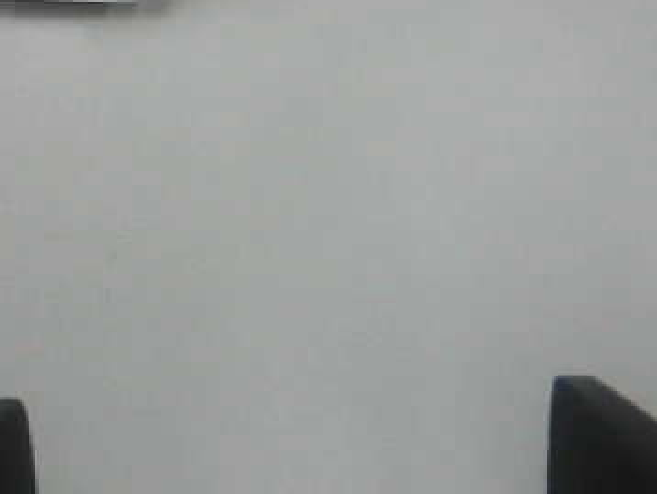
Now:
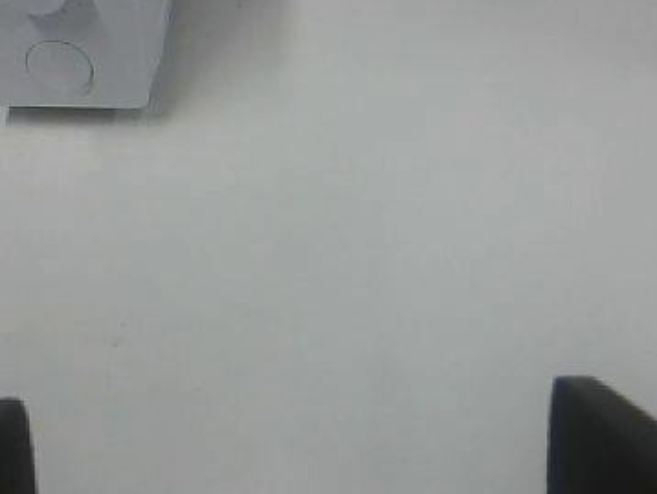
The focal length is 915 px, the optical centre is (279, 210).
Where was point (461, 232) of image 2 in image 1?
[477, 137]
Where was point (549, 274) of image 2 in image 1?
[569, 183]
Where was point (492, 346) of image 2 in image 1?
[507, 260]
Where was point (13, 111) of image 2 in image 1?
[0, 4]
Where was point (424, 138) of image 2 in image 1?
[440, 34]
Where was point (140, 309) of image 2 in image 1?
[139, 221]
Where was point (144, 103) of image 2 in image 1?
out of view
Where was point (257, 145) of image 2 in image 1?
[261, 43]
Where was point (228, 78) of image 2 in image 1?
out of view
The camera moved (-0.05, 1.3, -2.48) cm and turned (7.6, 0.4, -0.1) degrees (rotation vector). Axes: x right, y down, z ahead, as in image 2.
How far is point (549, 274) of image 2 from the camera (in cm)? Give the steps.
Match in image 1: (569, 183)
Lens distortion: small
With the camera's turn undone = (569, 183) rotated by (-7.6, -0.4, 0.1) degrees = (563, 305)
Disparity in y = 305 - 274 = 31 px
Pixels from centre = 305 - 210 = 95 px
Depth = (focal length * move down - pixels from centre * move ahead) / disparity = (915 * 1.3 - 95 * (-2.48)) / 31 = (1189.5 - (-235.6)) / 31 = 1425.1 / 31 = 46.0 cm
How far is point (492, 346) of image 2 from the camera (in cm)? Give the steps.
Match in image 1: (507, 260)
Lens distortion: small
With the camera's turn undone = (507, 260) rotated by (-7.6, -0.4, 0.1) degrees = (504, 384)
Disparity in y = 384 - 346 = 38 px
Pixels from centre = 384 - 210 = 174 px
Depth = (focal length * move down - pixels from centre * move ahead) / disparity = (915 * 1.3 - 174 * (-2.48)) / 38 = (1189.5 - (-431.52)) / 38 = 1621.02 / 38 = 42.7 cm
